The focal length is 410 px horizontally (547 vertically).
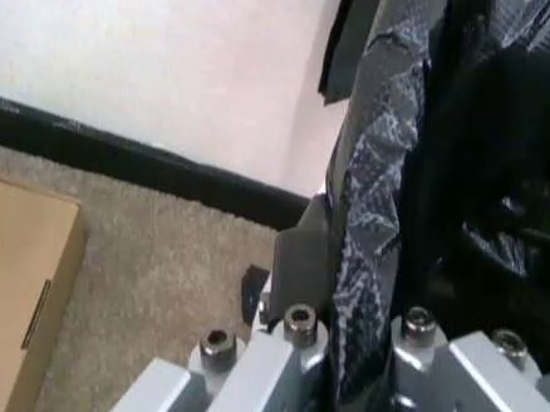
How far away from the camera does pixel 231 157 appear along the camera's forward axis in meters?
0.48

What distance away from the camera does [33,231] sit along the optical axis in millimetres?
381

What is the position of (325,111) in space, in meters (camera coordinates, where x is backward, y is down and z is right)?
(-0.437, -0.076, 0.056)

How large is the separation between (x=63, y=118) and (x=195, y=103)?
5.92 inches

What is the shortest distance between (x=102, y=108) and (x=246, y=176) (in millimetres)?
168

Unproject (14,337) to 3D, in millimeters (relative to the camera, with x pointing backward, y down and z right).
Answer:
(-334, 79, -208)

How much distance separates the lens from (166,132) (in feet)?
1.53

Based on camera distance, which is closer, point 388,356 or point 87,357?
point 388,356

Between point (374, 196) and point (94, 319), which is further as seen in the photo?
point (94, 319)

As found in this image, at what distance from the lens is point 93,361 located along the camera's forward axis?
39.6cm

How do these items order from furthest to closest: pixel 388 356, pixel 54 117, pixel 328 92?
pixel 54 117, pixel 328 92, pixel 388 356

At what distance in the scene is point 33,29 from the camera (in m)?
0.40

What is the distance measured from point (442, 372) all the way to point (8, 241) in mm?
396

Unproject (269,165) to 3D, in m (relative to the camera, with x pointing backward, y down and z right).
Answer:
(-0.486, -0.036, -0.005)

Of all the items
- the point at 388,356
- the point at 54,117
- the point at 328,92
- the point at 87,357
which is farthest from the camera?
the point at 54,117

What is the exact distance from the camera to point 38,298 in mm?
355

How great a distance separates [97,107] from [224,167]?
145 mm

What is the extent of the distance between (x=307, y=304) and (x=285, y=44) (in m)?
0.32

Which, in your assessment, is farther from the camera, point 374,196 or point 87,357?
point 87,357

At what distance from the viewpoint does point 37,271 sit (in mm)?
365

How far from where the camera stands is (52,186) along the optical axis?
47.5 cm

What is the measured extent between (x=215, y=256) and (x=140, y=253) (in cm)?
8.5

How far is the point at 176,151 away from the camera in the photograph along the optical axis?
0.48m
